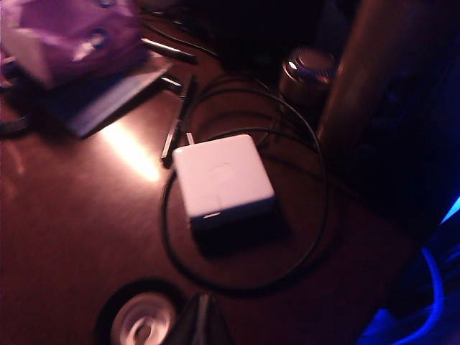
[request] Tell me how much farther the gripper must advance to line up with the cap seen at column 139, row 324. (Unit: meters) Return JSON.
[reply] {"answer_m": 0.064}
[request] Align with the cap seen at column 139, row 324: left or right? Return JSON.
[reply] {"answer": "left"}
